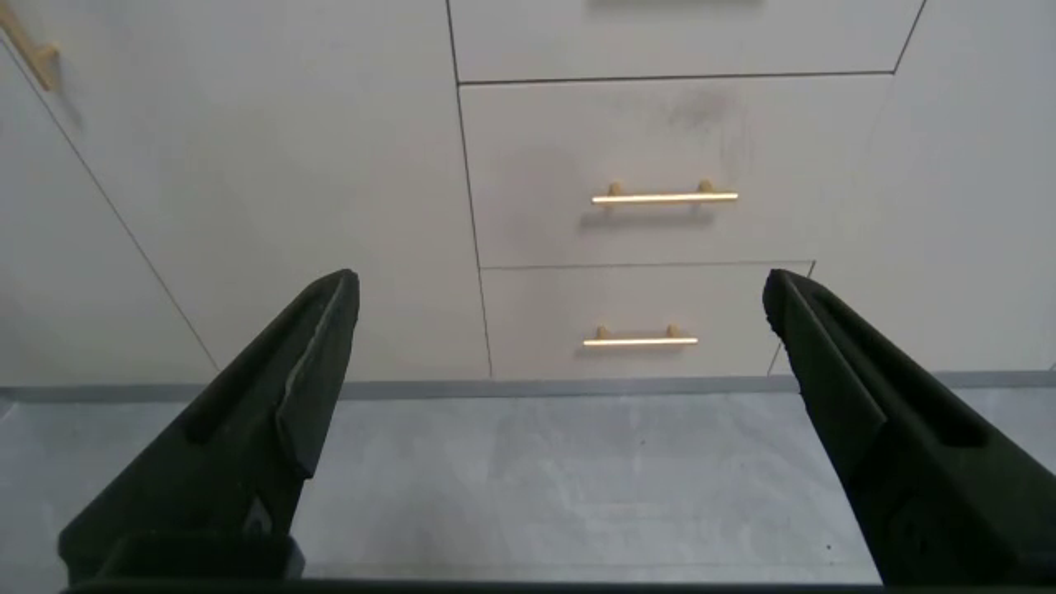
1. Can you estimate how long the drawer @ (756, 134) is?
15.4 inches.
